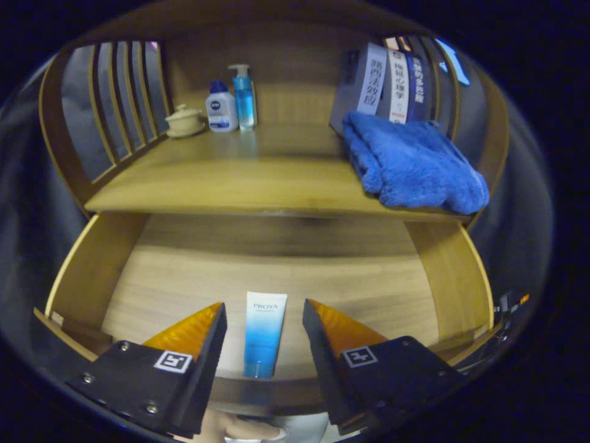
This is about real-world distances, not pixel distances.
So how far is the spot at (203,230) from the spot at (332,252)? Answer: 21.4 cm.
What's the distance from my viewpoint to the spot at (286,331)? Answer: 21.0 cm.
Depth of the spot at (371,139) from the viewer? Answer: 19.5 cm.
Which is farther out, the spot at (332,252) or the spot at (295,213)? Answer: The spot at (332,252).
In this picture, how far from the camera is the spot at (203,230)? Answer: 31.1 cm.
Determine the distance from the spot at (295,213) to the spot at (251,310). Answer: 13.9 cm.
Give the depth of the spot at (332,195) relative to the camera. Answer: 20.2 cm.
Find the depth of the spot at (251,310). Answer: 21.0 cm.
